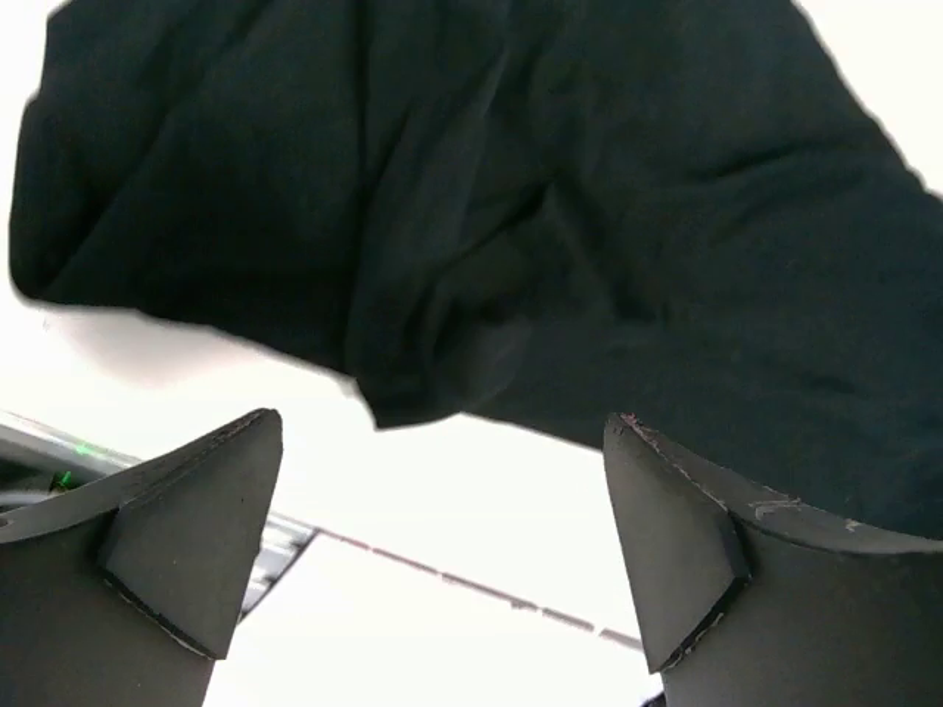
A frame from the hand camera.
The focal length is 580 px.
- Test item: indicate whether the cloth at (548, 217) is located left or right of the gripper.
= right
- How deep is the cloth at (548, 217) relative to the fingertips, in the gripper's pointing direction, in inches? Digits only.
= 5.5
